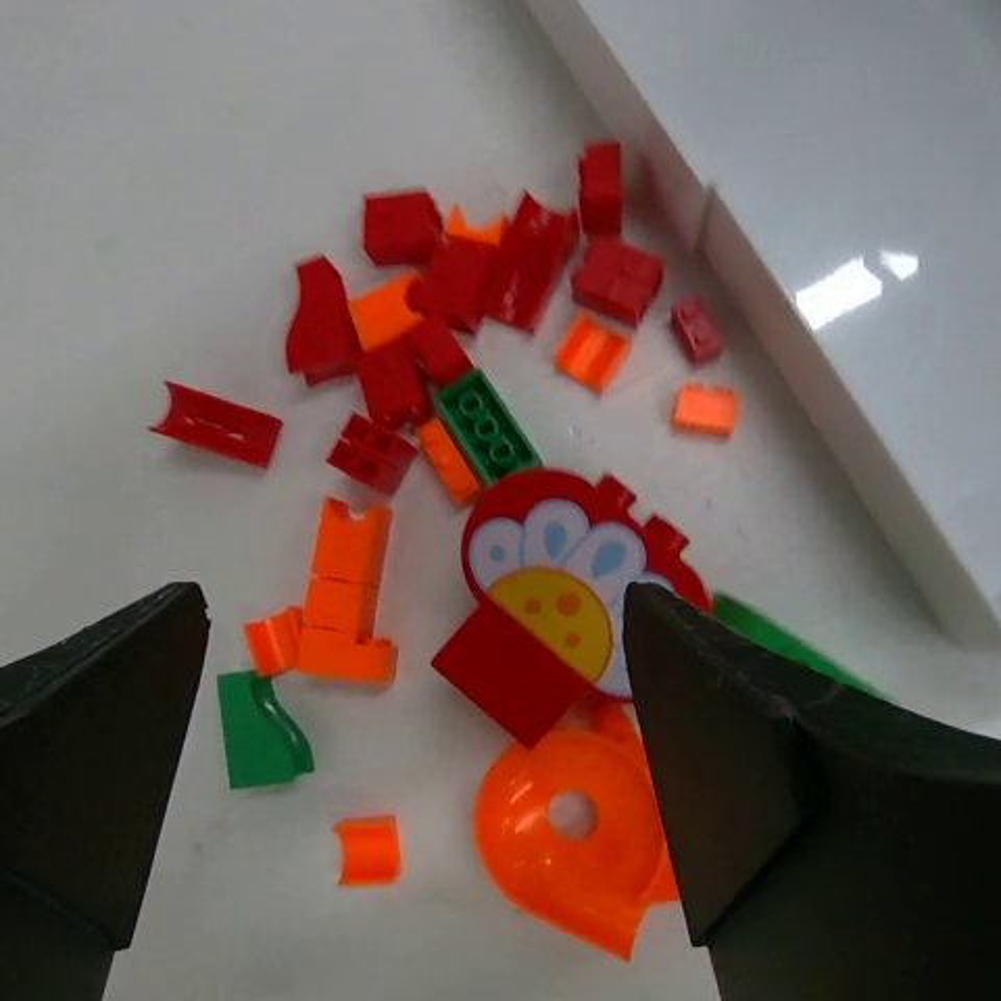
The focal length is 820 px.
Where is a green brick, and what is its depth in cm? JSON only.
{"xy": [497, 449], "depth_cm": 22.4}
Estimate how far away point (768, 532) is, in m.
0.213
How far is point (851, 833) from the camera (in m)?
0.067
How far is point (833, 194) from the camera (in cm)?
21.5
